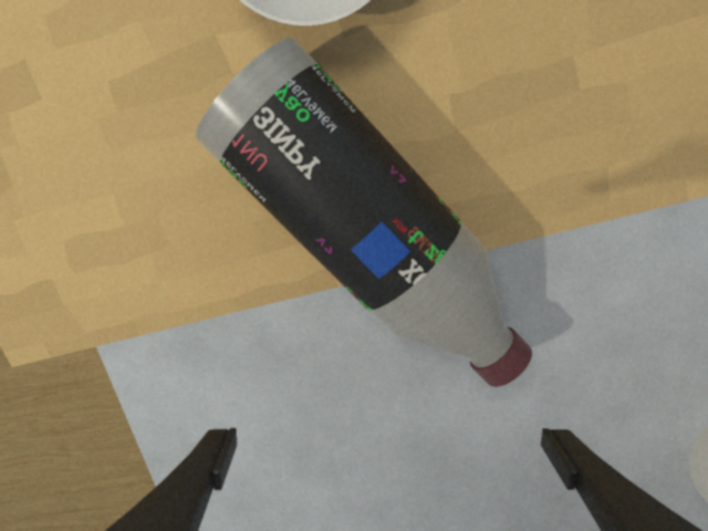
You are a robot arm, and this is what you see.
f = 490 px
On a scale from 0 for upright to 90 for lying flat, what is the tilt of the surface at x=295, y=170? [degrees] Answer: approximately 86°
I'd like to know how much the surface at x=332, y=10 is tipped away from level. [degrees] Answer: approximately 58°
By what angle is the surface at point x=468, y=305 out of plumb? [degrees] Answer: approximately 56°
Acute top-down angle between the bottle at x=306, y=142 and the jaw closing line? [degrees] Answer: approximately 45°
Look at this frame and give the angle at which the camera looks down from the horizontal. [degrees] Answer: approximately 72°
